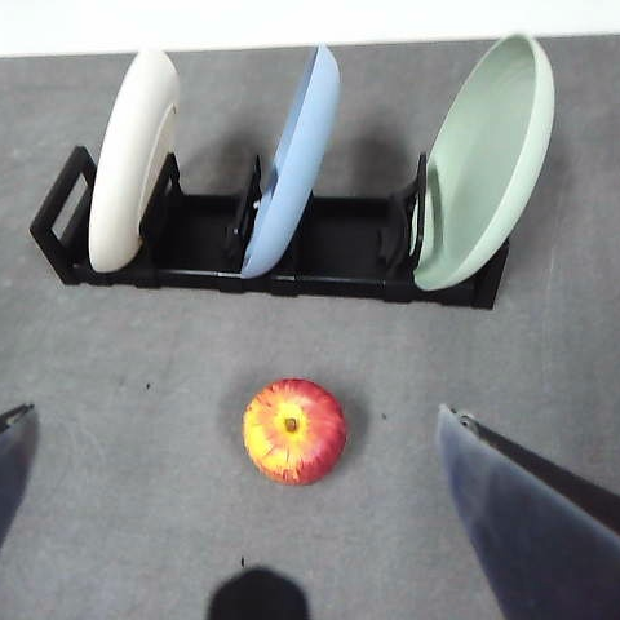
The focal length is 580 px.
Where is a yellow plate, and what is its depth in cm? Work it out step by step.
Position in the image: (134, 155)
Edges: (98, 272), (166, 55)
Span in pixels = √((166 − 98)² + (272 − 55)²) = 227 px
Actual span ≈ 18.3 cm
Distance from the camera = focal length × actual span ÷ span in pixels = 580 × 18.3 ÷ 227 = 46.8 cm
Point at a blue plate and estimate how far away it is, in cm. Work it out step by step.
Position in the image: (292, 155)
Edges: (255, 277), (334, 57)
Span in pixels = √((334 − 255)² + (277 − 57)²) = 234 px
Actual span ≈ 17.3 cm
Distance from the camera = focal length × actual span ÷ span in pixels = 580 × 17.3 ÷ 234 = 42.9 cm
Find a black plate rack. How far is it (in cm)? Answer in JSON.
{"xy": [217, 258], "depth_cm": 56.3}
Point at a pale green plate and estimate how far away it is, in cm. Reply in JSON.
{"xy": [481, 160], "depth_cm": 47.9}
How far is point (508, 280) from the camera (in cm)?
50.7
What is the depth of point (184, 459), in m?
0.451
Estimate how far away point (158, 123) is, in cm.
45.9
